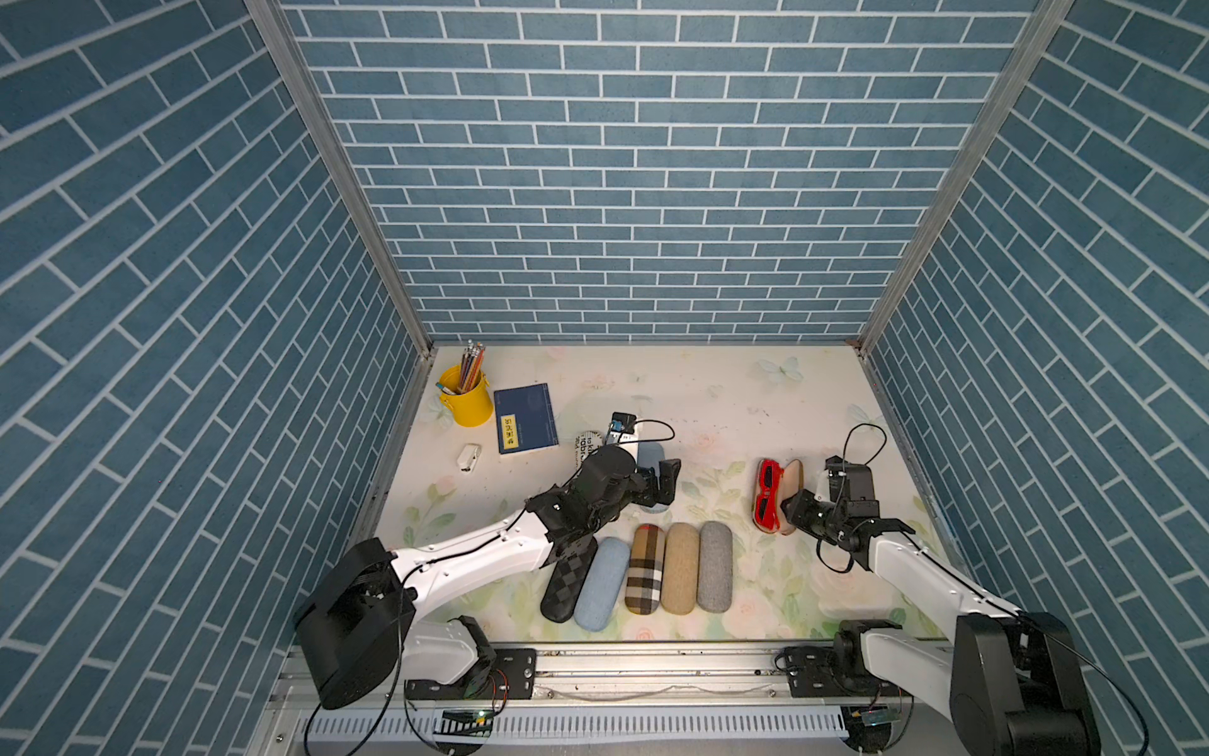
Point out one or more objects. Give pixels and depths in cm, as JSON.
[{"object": "plaid beige glasses case", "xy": [645, 572], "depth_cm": 82.3}, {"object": "beige case purple glasses", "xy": [681, 575], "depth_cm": 82.0}, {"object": "grey case tortoise sunglasses", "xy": [715, 538], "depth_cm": 86.8}, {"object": "dark blue book", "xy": [526, 418], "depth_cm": 107.5}, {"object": "yellow pencil cup", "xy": [471, 407], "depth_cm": 100.4}, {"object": "coloured pencils bundle", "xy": [471, 360], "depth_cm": 98.2}]
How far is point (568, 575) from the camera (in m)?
0.82
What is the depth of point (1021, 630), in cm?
45.1
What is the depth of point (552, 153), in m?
0.88
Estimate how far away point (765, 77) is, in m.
0.79
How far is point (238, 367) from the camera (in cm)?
66.8
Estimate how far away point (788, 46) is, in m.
0.76
